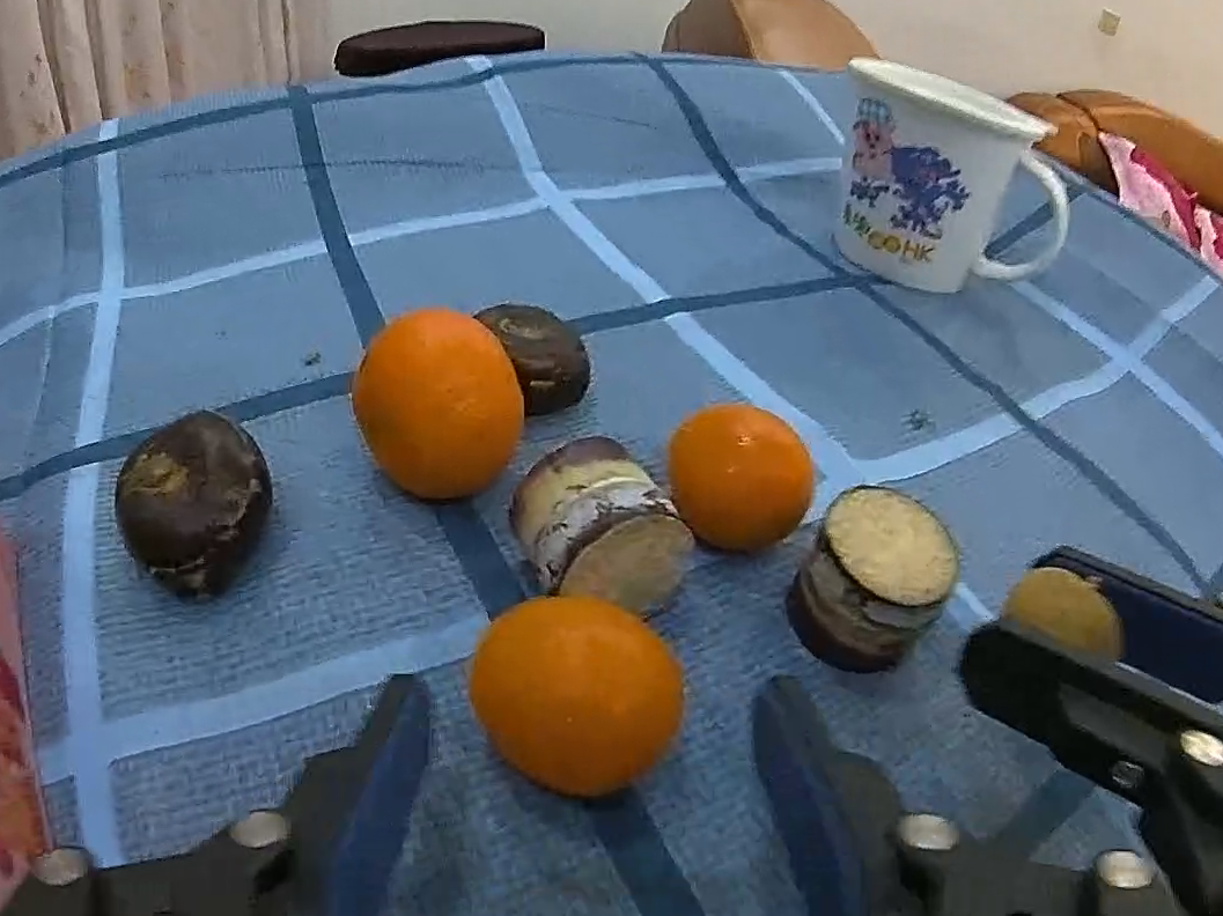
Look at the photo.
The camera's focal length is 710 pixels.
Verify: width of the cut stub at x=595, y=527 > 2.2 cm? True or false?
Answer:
True
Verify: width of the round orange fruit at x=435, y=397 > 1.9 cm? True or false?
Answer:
True
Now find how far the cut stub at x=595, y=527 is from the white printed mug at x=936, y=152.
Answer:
Around 0.242 m
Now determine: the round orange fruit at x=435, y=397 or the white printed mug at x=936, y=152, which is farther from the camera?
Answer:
The white printed mug
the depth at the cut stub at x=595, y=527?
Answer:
Around 0.141 m
